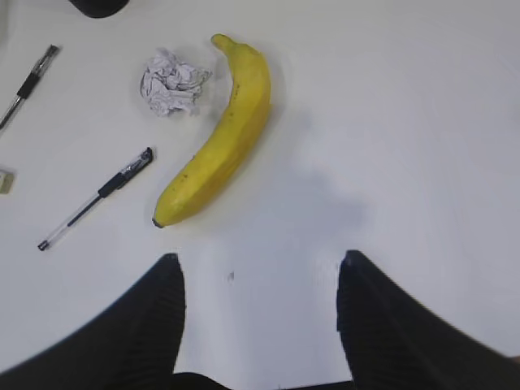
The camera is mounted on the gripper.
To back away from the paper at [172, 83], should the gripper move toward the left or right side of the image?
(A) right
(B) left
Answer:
A
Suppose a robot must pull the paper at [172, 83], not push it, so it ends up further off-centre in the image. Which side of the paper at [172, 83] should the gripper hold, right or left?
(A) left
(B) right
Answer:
A
